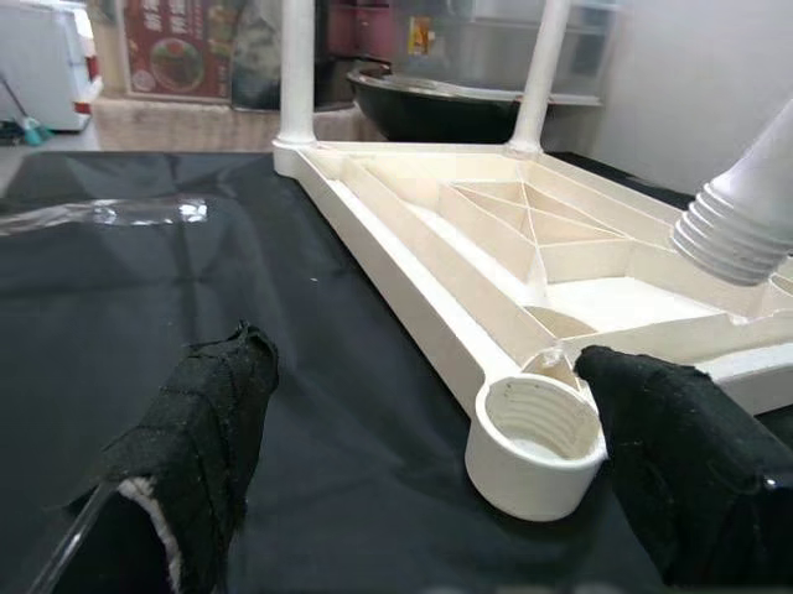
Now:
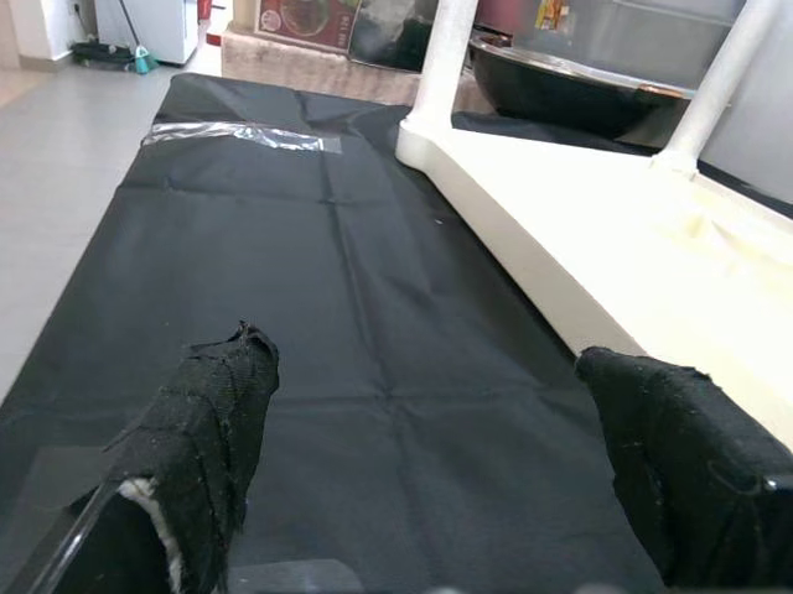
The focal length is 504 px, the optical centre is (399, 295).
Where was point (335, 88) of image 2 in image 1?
[224, 140]
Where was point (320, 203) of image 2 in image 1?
[174, 284]
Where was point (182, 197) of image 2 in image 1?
[4, 307]
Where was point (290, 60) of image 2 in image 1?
[170, 118]
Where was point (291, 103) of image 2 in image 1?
[161, 168]
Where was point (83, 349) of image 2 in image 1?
out of view
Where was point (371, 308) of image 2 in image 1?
hidden
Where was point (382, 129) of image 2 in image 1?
[258, 179]
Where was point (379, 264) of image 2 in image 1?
hidden
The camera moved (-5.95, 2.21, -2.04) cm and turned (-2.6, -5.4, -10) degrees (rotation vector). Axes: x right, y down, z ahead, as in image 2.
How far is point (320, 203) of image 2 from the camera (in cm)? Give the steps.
Match in image 1: (174, 284)
Lens distortion: small
With the camera's turn undone = (174, 284) rotated by (2.6, 5.4, 10) degrees = (235, 228)
Shift in x = 235 - 320 = -85 px
Pixels from centre = 235 - 399 = -164 px
Depth = (focal length · move right - pixels from centre · move ahead) / shift = (504 · (-5.95) - (-164) · (-2.04)) / (-85) = (-2998.8 - 334.56) / (-85) = -3333.36 / (-85) = 39.2 cm
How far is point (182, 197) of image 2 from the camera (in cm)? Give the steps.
Match in image 1: (4, 307)
Lens distortion: small
With the camera's turn undone = (4, 307) rotated by (2.6, 5.4, 10) degrees = (80, 224)
Shift in x = 80 - 182 = -102 px
Pixels from centre = 80 - 399 = -319 px
Depth = (focal length · move right - pixels from centre · move ahead) / shift = (504 · (-5.95) - (-319) · (-2.04)) / (-102) = (-2998.8 - 650.76) / (-102) = -3649.56 / (-102) = 35.8 cm
